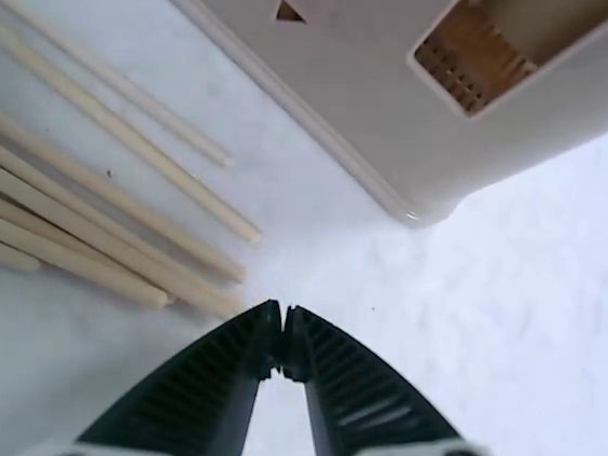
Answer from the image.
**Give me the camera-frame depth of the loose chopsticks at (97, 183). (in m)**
about 0.167 m

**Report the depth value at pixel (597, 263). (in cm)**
about 23.9 cm

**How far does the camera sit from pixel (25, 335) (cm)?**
about 15.1 cm

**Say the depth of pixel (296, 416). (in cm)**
about 17.2 cm

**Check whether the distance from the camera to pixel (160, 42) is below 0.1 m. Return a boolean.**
false

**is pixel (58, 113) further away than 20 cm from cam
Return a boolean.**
false

